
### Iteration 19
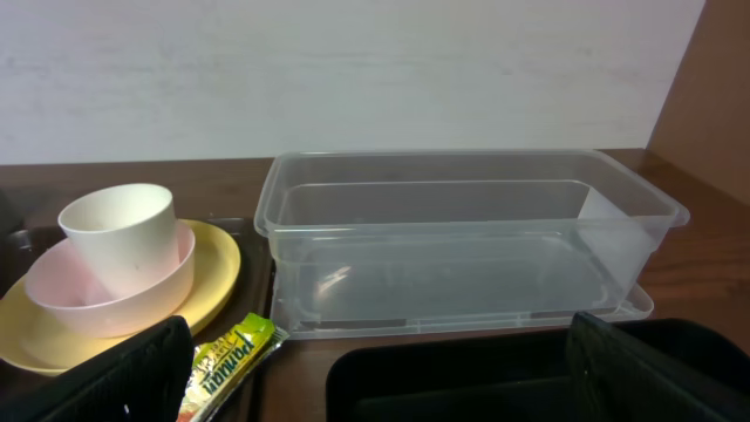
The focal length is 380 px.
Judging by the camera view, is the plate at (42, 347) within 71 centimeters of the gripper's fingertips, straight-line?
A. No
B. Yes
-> B
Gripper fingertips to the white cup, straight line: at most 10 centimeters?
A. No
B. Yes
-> A

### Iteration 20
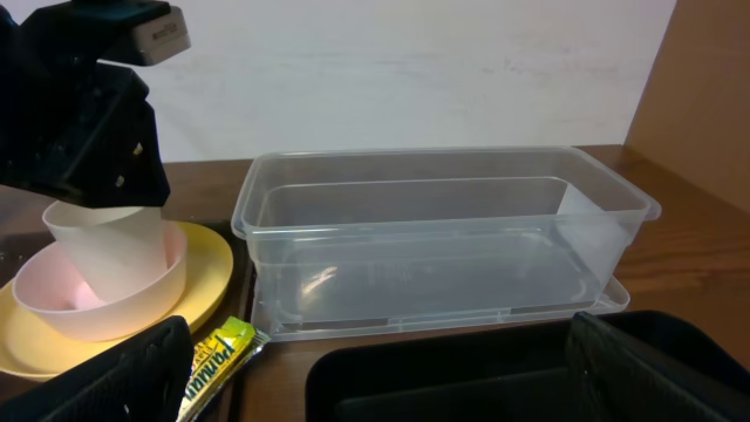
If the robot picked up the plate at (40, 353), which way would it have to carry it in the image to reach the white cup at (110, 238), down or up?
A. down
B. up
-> B
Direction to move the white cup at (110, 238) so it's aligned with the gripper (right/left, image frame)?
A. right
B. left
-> A
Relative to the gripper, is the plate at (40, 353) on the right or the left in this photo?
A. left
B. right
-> A
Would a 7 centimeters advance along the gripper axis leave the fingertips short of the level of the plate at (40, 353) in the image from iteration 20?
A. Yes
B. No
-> A
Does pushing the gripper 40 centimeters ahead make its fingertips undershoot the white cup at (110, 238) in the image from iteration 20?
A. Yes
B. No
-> B
